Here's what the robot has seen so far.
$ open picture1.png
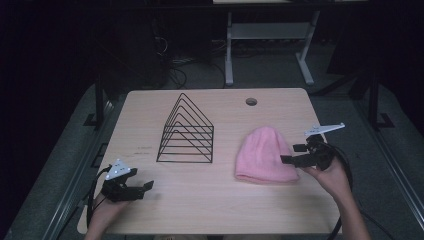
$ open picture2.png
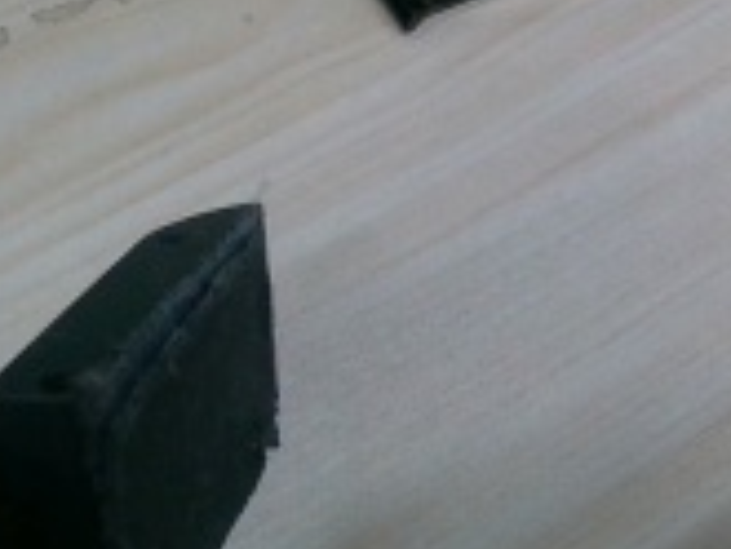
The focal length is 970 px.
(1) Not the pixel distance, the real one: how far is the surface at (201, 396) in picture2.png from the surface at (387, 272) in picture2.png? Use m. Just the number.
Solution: 0.068
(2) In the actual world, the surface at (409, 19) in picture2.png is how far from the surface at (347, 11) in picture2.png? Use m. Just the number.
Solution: 0.012
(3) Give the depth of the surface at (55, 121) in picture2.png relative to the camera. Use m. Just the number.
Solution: 0.167
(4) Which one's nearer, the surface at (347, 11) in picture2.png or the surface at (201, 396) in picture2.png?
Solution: surface at (201, 396) in picture2.png
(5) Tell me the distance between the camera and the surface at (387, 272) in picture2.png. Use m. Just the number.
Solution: 0.148
